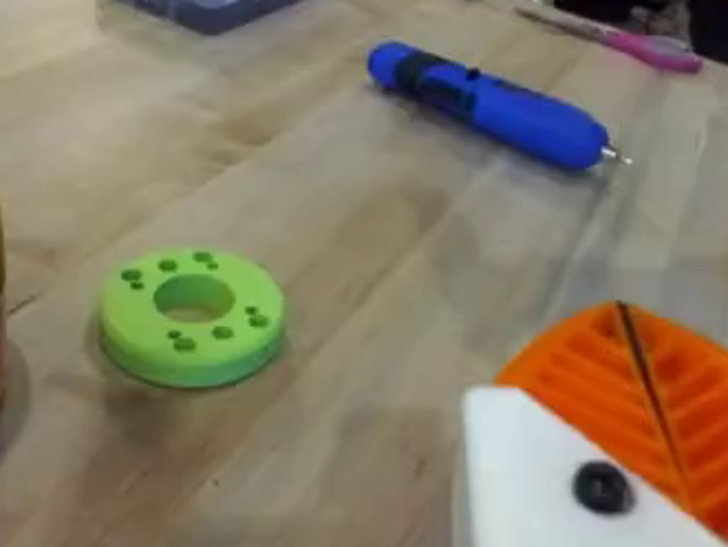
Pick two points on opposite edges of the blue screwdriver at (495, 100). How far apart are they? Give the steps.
Real size ~ 4.4 cm
Opposite edges: (482, 133), (504, 80)
Size in the image = sqrt((504 - 482)**2 + (133 - 80)**2) = 57 px
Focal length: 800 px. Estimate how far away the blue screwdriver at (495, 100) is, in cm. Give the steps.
Depth = focal length * real size / size in the image = 800 * 4.4 / 57 = 61.8 cm
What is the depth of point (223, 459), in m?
0.34
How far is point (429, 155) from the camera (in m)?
0.60
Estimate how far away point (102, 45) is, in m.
0.64
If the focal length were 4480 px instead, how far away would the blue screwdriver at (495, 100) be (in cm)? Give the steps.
Depth = focal length * real size / size in the image = 4480 * 4.4 / 57 = 345.8 cm
